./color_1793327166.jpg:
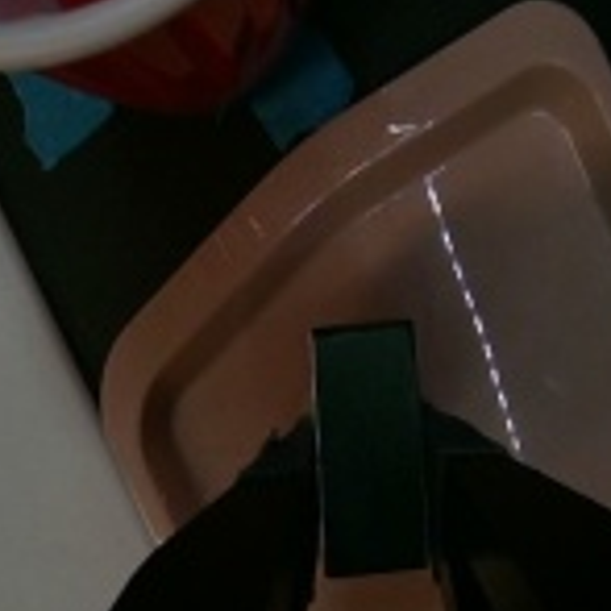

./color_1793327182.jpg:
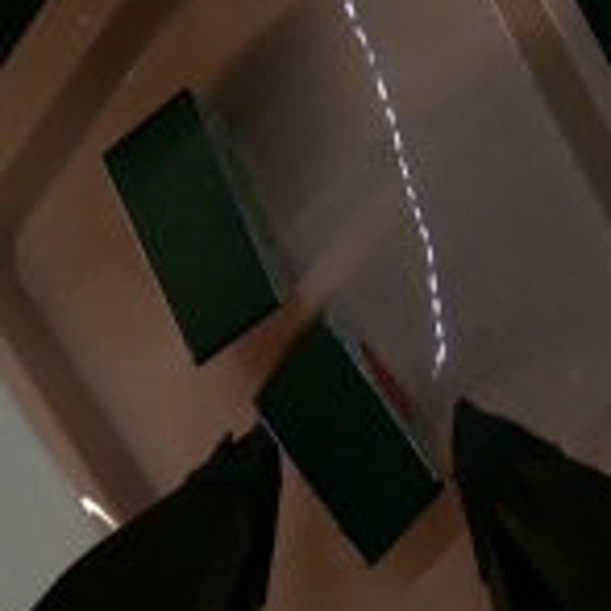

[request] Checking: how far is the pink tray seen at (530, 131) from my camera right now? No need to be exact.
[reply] approximately 16 cm
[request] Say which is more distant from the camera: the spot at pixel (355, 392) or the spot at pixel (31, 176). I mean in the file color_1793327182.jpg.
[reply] the spot at pixel (31, 176)
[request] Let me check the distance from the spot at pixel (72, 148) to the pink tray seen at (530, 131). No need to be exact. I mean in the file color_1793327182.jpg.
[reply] approximately 11 cm
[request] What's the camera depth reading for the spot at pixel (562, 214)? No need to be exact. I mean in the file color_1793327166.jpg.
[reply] approximately 17 cm
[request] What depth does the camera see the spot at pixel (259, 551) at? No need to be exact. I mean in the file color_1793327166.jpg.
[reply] approximately 9 cm
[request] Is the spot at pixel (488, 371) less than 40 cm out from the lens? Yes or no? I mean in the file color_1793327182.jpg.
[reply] yes
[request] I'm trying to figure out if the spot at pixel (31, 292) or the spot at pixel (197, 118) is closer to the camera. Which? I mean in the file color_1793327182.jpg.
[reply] the spot at pixel (197, 118)
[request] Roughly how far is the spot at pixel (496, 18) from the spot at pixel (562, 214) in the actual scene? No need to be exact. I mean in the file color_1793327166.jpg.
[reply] approximately 4 cm
